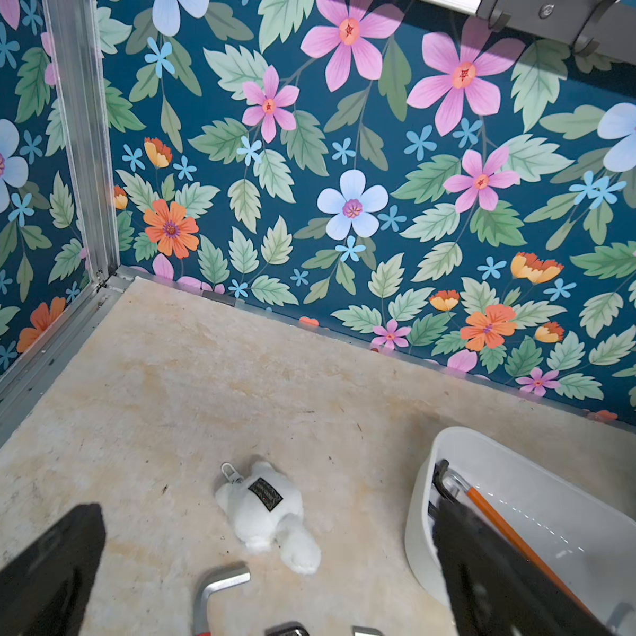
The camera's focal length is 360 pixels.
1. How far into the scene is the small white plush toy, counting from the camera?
323 mm
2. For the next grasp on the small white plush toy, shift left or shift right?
Left
